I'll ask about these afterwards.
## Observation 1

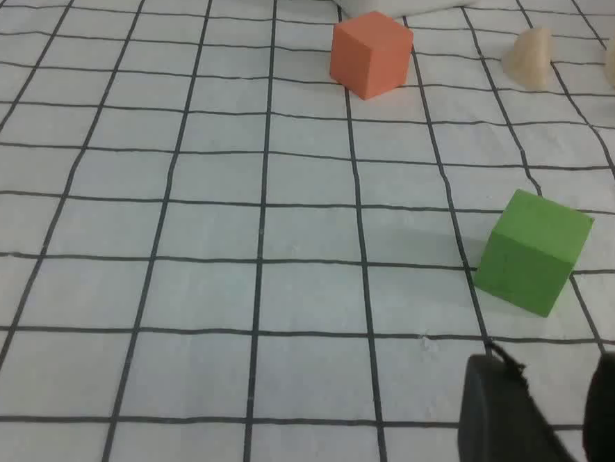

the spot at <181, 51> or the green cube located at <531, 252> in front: The green cube located at <531, 252>.
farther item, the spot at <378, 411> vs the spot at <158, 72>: The spot at <158, 72>.
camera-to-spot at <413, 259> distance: 30 centimetres.
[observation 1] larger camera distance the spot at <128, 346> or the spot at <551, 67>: The spot at <551, 67>.
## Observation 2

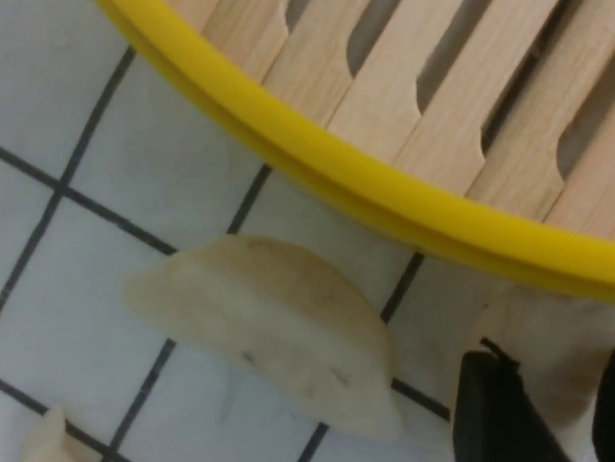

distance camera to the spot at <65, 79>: 15 centimetres.
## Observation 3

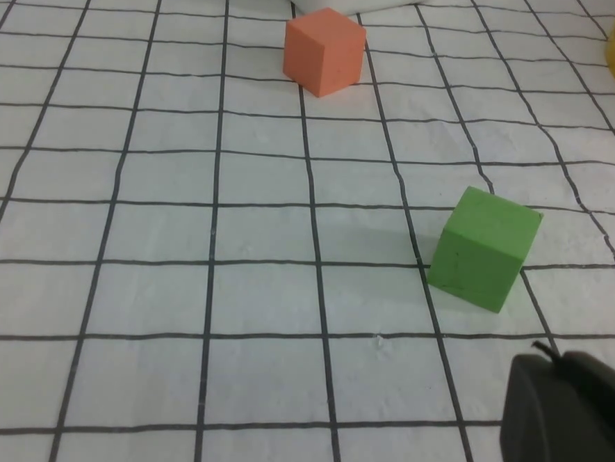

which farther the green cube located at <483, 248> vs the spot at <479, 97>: The spot at <479, 97>.
